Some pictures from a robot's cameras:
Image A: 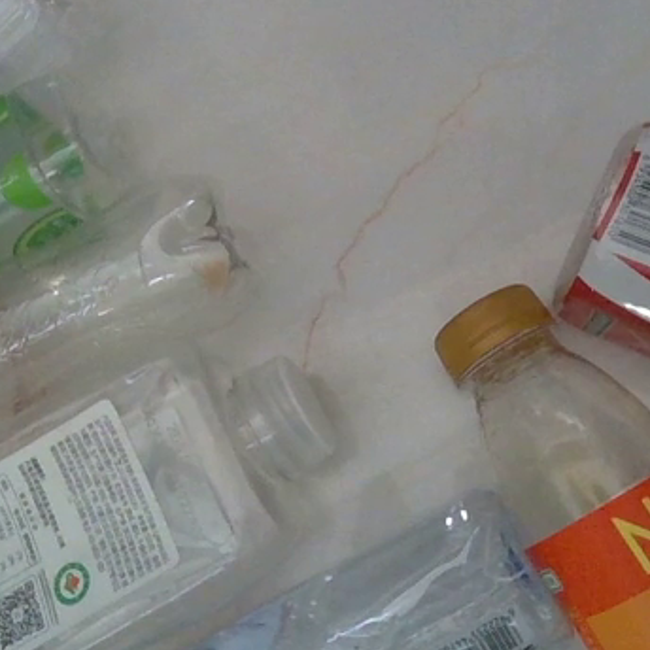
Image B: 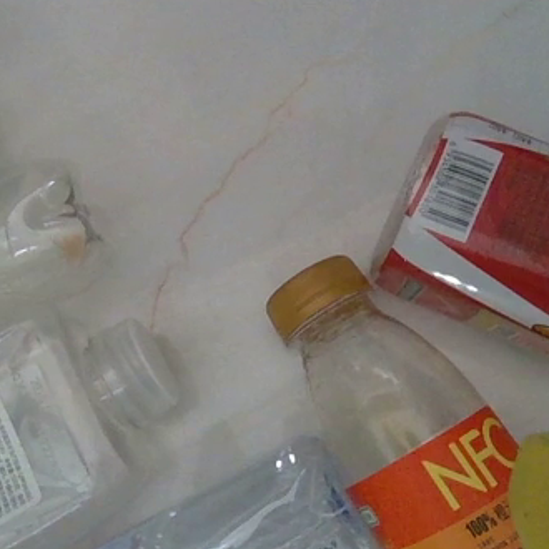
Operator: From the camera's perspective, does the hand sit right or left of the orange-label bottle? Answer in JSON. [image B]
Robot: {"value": "left"}
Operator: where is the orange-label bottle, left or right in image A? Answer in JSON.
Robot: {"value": "right"}
